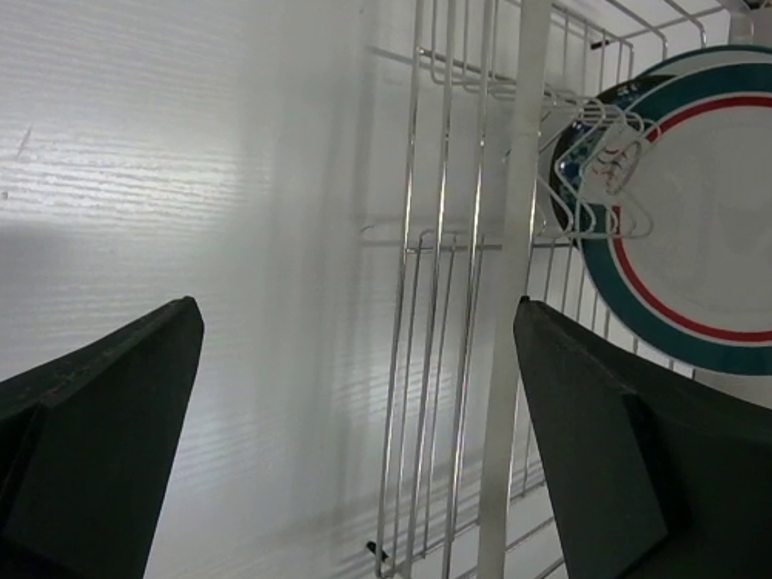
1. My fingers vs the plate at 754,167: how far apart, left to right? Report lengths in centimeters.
Approximately 25.5 cm to the right.
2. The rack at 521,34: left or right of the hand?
Looks like right.
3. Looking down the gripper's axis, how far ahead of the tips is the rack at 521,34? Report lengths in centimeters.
I'd say 15.2 cm.
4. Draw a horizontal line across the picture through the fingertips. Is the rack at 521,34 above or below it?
In the picture, the rack at 521,34 is above the fingertips.
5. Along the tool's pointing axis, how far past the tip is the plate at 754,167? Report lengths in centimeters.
Approx. 20.6 cm.
